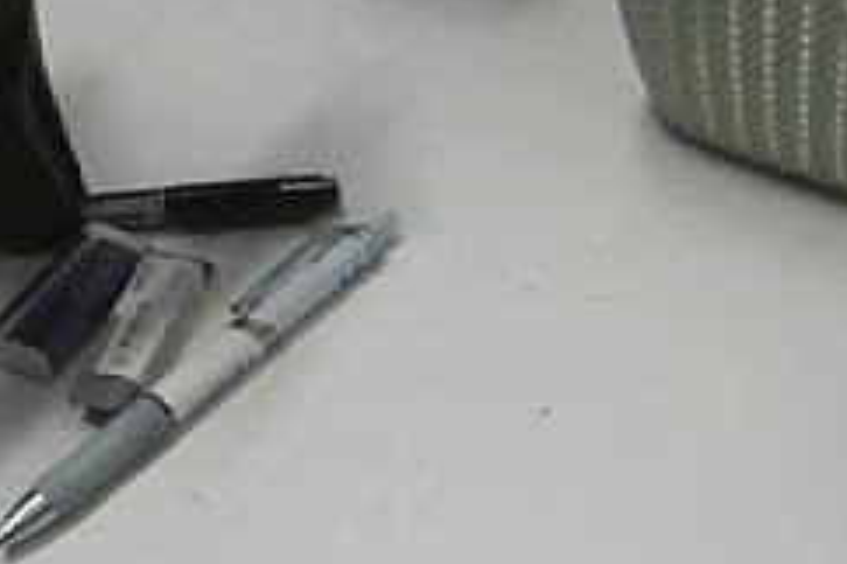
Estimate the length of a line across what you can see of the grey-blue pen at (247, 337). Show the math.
Actual size ~ 14.1 cm
Edges: (2, 548), (390, 215)
Size in pixels = sqrt((390 - 2)**2 + (548 - 215)**2) = 511 px
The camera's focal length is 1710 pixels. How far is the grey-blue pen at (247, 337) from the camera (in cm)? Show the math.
Distance from the camera = focal length * actual size / size in pixels = 1710 * 14.1 / 511 = 47.2 cm
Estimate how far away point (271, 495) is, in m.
0.428
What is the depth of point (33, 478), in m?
0.431
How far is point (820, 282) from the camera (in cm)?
47.9
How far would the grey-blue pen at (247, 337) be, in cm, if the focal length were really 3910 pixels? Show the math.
Distance from the camera = focal length * actual size / size in pixels = 3910 * 14.1 / 511 = 107.9 cm
